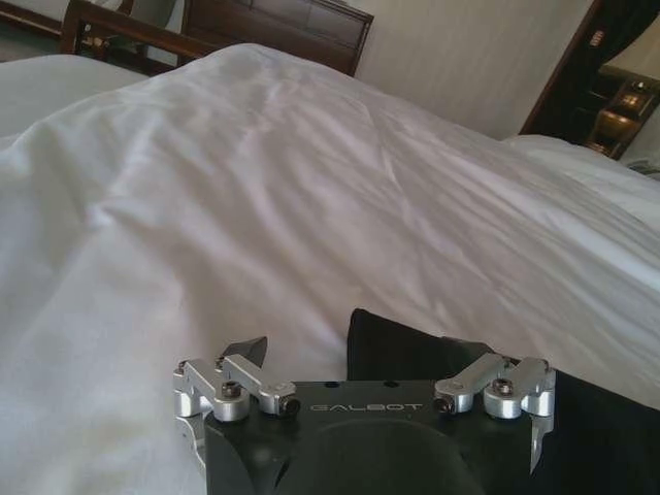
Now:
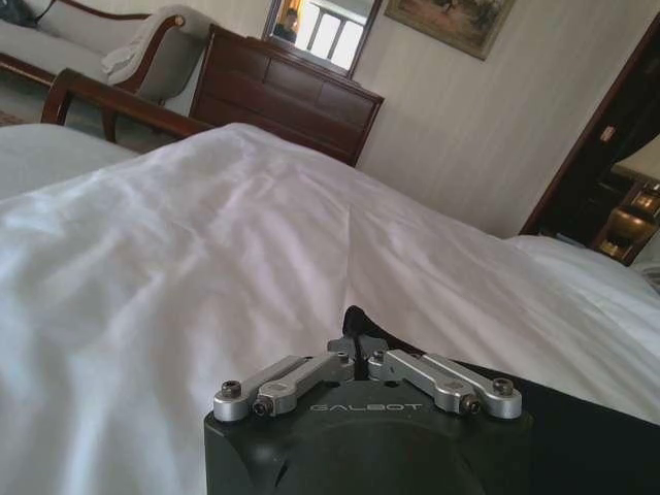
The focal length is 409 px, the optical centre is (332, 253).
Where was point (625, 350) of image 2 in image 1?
[604, 206]
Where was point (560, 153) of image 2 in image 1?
[550, 62]
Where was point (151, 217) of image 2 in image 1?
[220, 102]
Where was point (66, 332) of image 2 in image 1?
[214, 153]
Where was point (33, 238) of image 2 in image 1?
[154, 109]
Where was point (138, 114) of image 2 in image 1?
[151, 40]
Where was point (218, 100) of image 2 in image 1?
[206, 31]
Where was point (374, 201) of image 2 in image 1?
[384, 103]
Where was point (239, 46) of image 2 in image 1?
out of view
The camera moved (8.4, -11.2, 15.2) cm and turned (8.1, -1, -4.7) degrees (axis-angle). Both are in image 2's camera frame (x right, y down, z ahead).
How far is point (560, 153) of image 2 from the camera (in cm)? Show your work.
Match in image 1: (550, 62)
Lens distortion: small
Without the rotation = (550, 62) rotated by (-8.1, 1, 4.7) degrees = (560, 145)
Parallax in y = 145 - 153 = -8 px, too small to triangulate
Estimated depth ≈ 320.6 cm
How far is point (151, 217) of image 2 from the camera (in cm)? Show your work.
Match in image 1: (220, 102)
Lens distortion: small
Without the rotation = (220, 102) rotated by (-8.1, 1, 4.7) degrees = (242, 157)
Parallax in x = 242 - 151 = 91 px
Pixels from centre = 242 - 332 = -90 px
Depth = (focal length · move right - pixels from centre · move ahead) / parallax = (409 · 8.4 - (-90) · 15.2) / 91 = (3435.6 - (-1368)) / 91 = 4803.6 / 91 = 52.8 cm
